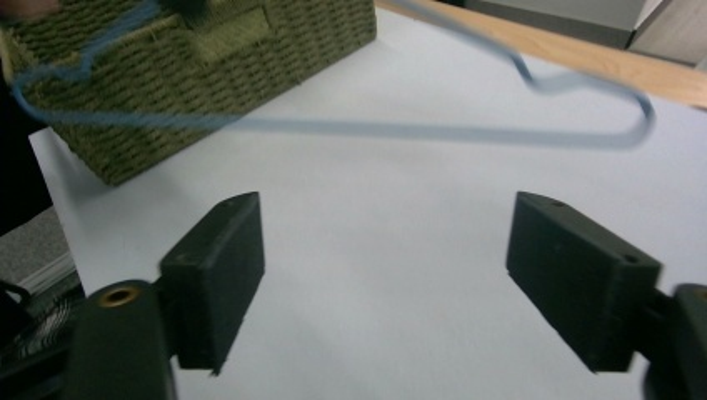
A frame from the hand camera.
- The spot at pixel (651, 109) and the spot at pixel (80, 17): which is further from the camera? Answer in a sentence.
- Between the spot at pixel (651, 109) and the spot at pixel (80, 17), the one lying at greater depth is the spot at pixel (80, 17).
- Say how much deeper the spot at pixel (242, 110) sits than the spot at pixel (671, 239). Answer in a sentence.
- In this image, the spot at pixel (242, 110) is behind the spot at pixel (671, 239) by roughly 16.4 centimeters.
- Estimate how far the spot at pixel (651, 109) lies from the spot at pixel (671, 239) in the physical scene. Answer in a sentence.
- The actual distance between the spot at pixel (671, 239) and the spot at pixel (651, 109) is close to 15.0 centimeters.
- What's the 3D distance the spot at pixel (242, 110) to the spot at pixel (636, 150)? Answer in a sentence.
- The segment joining the spot at pixel (242, 110) and the spot at pixel (636, 150) has a length of 39.0 centimeters.
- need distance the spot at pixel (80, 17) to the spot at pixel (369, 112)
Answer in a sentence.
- From the spot at pixel (80, 17) to the spot at pixel (369, 112) it is 41.0 centimeters.
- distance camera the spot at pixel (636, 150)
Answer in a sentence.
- Relative to the camera, the spot at pixel (636, 150) sits at a depth of 30.7 centimeters.
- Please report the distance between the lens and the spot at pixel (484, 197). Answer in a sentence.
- Along the camera's viewing axis, the spot at pixel (484, 197) is 30.0 centimeters out.
